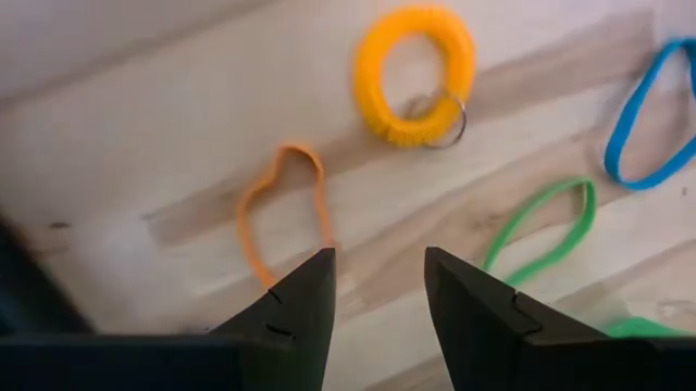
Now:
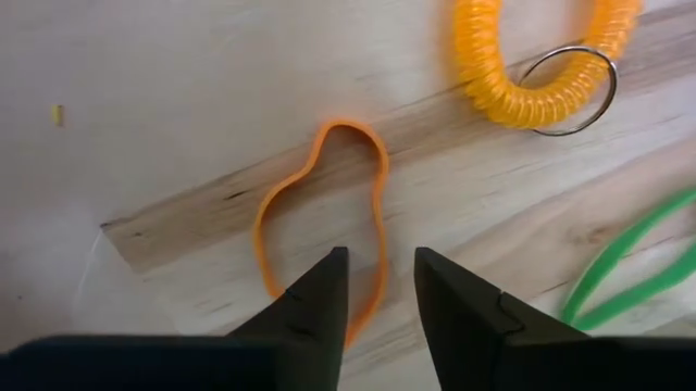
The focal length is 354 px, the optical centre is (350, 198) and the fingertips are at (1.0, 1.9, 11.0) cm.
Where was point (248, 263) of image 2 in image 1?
[236, 242]
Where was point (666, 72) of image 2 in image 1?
[513, 104]
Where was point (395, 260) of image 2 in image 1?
[339, 241]
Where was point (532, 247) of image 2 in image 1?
[443, 230]
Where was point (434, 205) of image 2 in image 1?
[362, 201]
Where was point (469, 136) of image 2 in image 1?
[380, 153]
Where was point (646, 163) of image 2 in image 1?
[517, 166]
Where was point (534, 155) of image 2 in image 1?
[430, 164]
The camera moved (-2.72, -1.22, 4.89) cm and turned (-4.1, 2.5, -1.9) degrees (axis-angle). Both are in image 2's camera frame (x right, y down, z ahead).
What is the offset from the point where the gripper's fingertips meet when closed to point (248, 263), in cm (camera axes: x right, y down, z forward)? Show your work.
In image 1: (236, 242)
Lens distortion: small
Without the rotation = (236, 242) rotated by (4.1, -2.5, 1.9) degrees = (218, 213)
Parallax in y = 213 - 263 = -50 px
Pixels from centre = 213 - 198 = 15 px
Depth = (focal length * move down - pixels from centre * move ahead) / parallax = (354 * (-1.22) - 15 * 4.89) / (-50) = (-431.88 - 73.35) / (-50) = -505.23 / (-50) = 10.1 cm
Right of the camera = (x - centre x) * depth / focal length = (248 - 350) * 10.1 / 354 = -2.9 cm
Down from the camera = (y - centre y) * depth / focal length = (263 - 198) * 10.1 / 354 = 1.9 cm
Offset = (right, down, depth) - fingertips = (-2.9, 1.9, 10.1) - (1.0, 1.9, 11.0) = (-3.9, 0.0, -0.9) cm
Between the fingers? maybe
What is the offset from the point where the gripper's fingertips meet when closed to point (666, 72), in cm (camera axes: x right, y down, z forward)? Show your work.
In image 1: (513, 104)
Lens distortion: small
Without the rotation = (513, 104) rotated by (4.1, -2.5, 1.9) degrees = (501, 84)
Parallax in x = 501 - 666 = -165 px
Pixels from centre = 501 - 350 = 151 px
Depth = (focal length * move right - pixels from centre * move ahead) / parallax = (354 * (-2.72) - 151 * 4.89) / (-165) = (-962.88 - 738.39) / (-165) = -1701.27 / (-165) = 10.3 cm
Right of the camera = (x - centre x) * depth / focal length = (666 - 350) * 10.3 / 354 = 9.2 cm
Down from the camera = (y - centre y) * depth / focal length = (72 - 198) * 10.3 / 354 = -3.7 cm
Offset = (right, down, depth) - fingertips = (9.2, -3.7, 10.3) - (1.0, 1.9, 11.0) = (8.2, -5.6, -0.7) cm
Between the fingers? no
